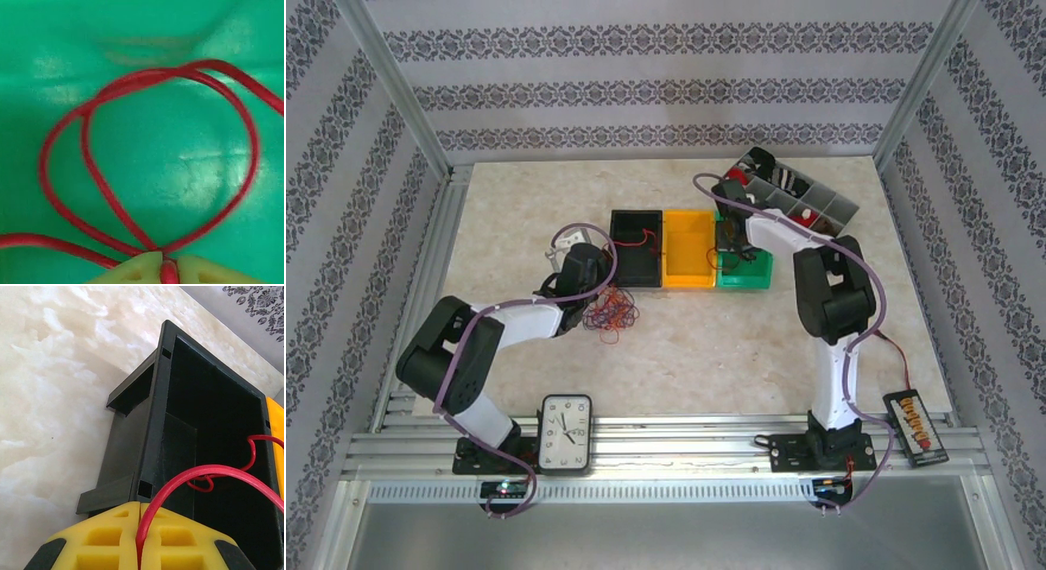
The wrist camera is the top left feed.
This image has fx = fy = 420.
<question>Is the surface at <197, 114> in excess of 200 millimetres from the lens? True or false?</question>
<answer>False.</answer>
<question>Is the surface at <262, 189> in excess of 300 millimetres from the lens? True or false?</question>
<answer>False.</answer>
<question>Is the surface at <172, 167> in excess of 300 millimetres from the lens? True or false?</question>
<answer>False.</answer>
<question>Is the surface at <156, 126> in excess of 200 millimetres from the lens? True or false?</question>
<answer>False.</answer>
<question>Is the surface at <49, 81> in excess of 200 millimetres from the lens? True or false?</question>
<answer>False.</answer>
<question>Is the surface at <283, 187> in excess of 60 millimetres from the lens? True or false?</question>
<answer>True.</answer>
